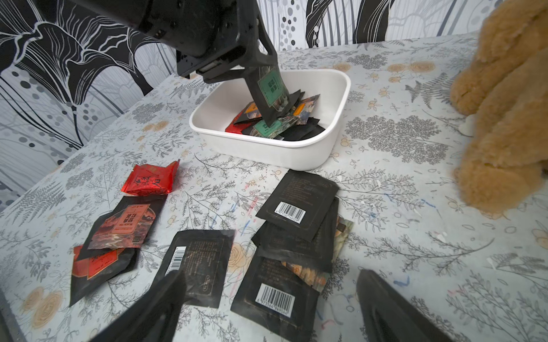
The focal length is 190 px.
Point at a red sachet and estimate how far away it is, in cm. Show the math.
Position in the image: (151, 179)
Opposite edges: (125, 182), (175, 176)
Size in the image = sqrt((175 - 125)^2 + (182 - 176)^2) = 50 px
Real size: about 8.9 cm
Distance from the camera = focal length * real size / size in the image = 190 * 8.9 / 50 = 33.8 cm
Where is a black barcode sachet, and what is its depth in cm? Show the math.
Position in the image: (288, 210)
Opposite edges: (277, 206), (302, 217)
Size in the image = sqrt((302 - 277)^2 + (217 - 206)^2) = 27 px
Real size: about 3.4 cm
Distance from the camera = focal length * real size / size in the image = 190 * 3.4 / 27 = 23.9 cm
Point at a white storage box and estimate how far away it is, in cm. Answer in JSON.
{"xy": [301, 156], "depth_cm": 24.1}
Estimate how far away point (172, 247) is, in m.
0.254
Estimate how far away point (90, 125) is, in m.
0.580
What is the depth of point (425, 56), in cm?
37.0
